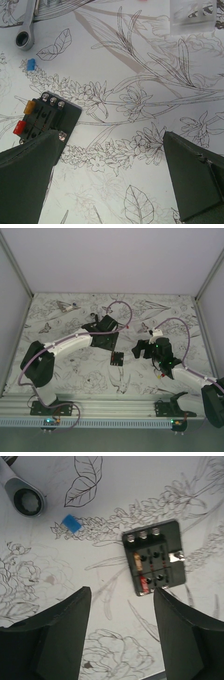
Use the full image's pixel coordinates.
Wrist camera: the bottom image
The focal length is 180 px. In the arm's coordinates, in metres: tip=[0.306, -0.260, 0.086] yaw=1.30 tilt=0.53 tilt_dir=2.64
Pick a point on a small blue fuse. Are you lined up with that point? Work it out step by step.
Small blue fuse: pixel (72, 523)
Where the gripper would land: (109, 559)
Offset right in the picture ~ -0.041 m
Offset up in the picture ~ 0.045 m
Picture right, in the arm's axes = (cos(yaw), sin(yaw)) = (cos(1.30), sin(1.30)) = (0.267, 0.964)
Picture up, in the arm's axes = (-sin(yaw), cos(yaw)) = (-0.964, 0.267)
Move = offset right * picture right + offset up * picture up = -0.041 * (0.267, 0.964) + 0.045 * (-0.964, 0.267) = (-0.054, -0.028) m
Target = tip + move = (0.306, -0.260) + (-0.054, -0.028) = (0.252, -0.288) m
Length of the move = sqrt((-0.054)**2 + (-0.028)**2) = 0.061 m
Lined up (within 0.02 m)? 0.061 >= 0.02, so no
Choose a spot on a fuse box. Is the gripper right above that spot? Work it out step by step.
Fuse box: pixel (154, 557)
Where the gripper would land: (109, 559)
Offset right in the picture ~ 0.049 m
Offset up in the picture ~ 0.006 m
Picture right, in the arm's axes = (cos(yaw), sin(yaw)) = (cos(1.30), sin(1.30)) = (0.267, 0.964)
Picture up, in the arm's axes = (-sin(yaw), cos(yaw)) = (-0.964, 0.267)
Move = offset right * picture right + offset up * picture up = 0.049 * (0.267, 0.964) + 0.006 * (-0.964, 0.267) = (0.007, 0.049) m
Target = tip + move = (0.306, -0.260) + (0.007, 0.049) = (0.313, -0.211) m
Length of the move = sqrt(0.007**2 + 0.049**2) = 0.049 m
Lined up (within 0.02 m)? 0.049 >= 0.02, so no
